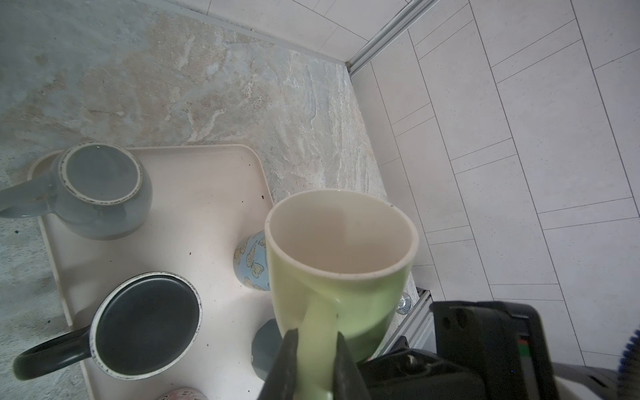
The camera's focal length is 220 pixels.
Estimate, in the real 3D scene, the distance from the grey mug near column 97, row 187 to the beige tray near column 207, row 193. Give it in inches. Reply in plain English.
Somewhere around 6.1 inches.
State how much farther from the camera the beige tray near column 207, row 193 is than the grey mug near column 97, row 187. Give it in inches. Reply in plain English.
Looks like 6.1 inches.
The spot at column 470, row 24 is less than 10 inches from camera, true? Return a boolean.
False
distance camera the spot at column 154, row 244
Give it in inches. Reply in plain English.
I'd say 11.2 inches.
Tell me the distance from the camera to the spot at column 66, row 112. Give it in inches. Reply in plain English.
Looks like 10.2 inches.
Between the spot at column 213, row 147 and the spot at column 301, row 82, which is at greater depth? Reply in plain English.
It's the spot at column 301, row 82.
